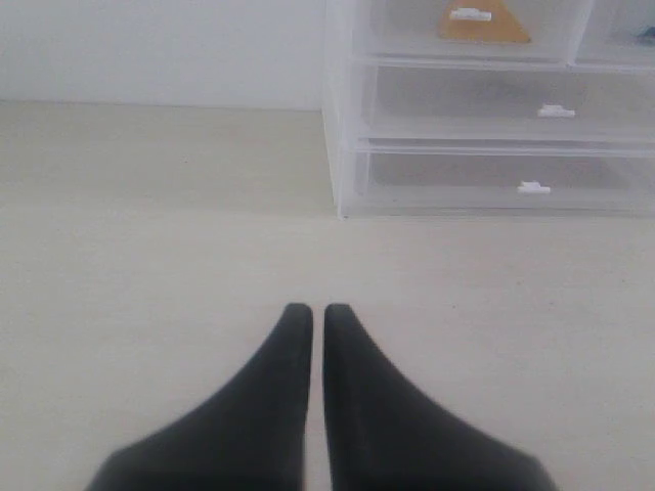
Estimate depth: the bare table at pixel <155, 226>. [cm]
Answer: 44.8 centimetres
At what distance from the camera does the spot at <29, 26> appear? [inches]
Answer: 22.3 inches
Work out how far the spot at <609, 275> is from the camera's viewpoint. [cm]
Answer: 42.5 centimetres
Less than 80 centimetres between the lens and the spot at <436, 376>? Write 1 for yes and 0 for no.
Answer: 1
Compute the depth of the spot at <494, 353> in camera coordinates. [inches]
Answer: 13.8 inches
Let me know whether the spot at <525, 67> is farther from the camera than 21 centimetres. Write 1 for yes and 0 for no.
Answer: 1
